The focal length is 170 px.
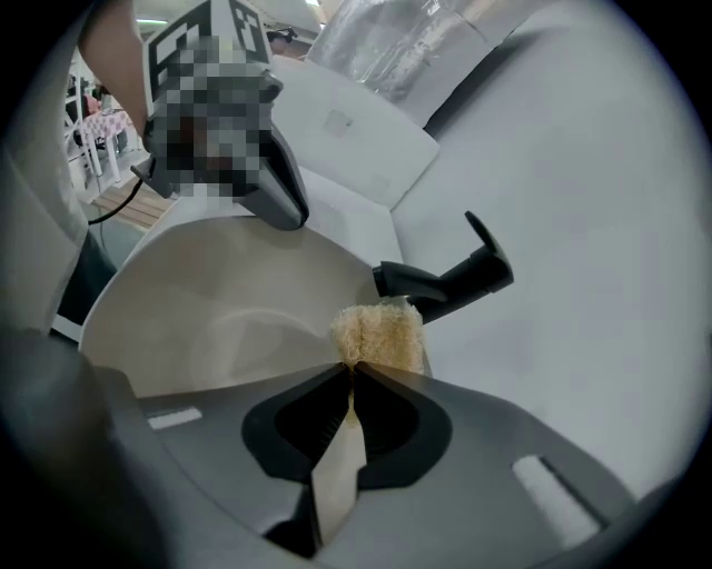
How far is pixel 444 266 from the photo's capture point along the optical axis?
27.5 cm

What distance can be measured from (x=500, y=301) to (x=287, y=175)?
11.10 inches

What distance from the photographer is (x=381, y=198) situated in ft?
1.530

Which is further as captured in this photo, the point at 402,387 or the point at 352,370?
the point at 352,370

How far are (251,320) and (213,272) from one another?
65 millimetres

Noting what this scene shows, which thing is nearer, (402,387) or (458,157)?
(402,387)

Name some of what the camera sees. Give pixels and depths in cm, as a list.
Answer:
- yellow sponge (378, 333): 11.0 cm

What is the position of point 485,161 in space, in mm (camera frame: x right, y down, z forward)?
(252, -231, 232)

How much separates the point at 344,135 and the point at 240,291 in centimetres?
42.4

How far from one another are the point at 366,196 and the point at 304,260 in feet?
1.239

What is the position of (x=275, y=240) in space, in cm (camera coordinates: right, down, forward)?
(-8.0, -4.2, 15.9)

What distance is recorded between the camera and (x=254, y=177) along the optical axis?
0.094 metres

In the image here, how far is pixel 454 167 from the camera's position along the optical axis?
0.302 meters

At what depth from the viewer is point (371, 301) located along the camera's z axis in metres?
0.179

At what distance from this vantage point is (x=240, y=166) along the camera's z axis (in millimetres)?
83

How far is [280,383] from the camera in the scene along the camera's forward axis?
0.076m

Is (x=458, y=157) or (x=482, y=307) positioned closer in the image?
(x=482, y=307)

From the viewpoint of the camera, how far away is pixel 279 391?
0.224ft
